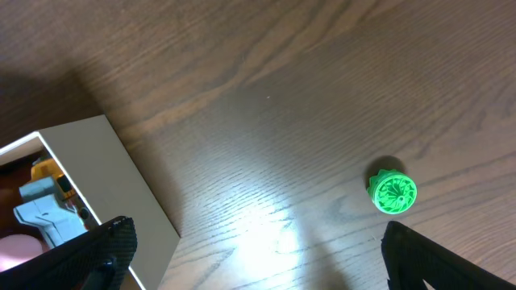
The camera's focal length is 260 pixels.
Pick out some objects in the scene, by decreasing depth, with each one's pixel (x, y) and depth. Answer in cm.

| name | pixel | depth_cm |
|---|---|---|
| green plastic cap | [393, 192] | 30.9 |
| white box | [89, 151] | 26.0 |

